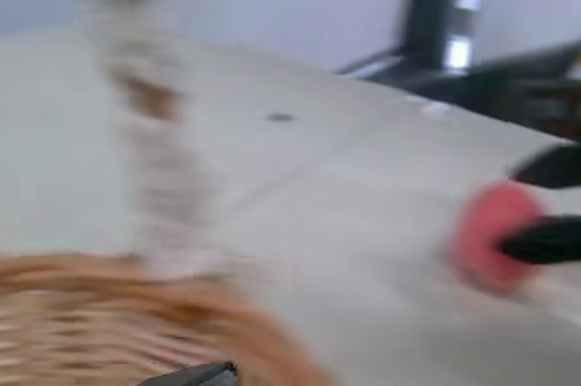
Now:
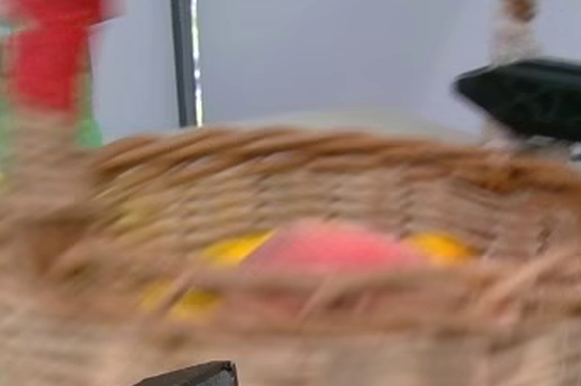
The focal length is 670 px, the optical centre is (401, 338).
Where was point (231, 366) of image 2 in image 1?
on the gripper
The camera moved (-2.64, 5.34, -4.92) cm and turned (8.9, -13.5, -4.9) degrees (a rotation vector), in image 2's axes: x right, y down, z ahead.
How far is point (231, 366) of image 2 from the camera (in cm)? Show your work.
Match in image 1: it moves with the camera, so can't triangulate
Depth by eye ≈ 10.4 cm
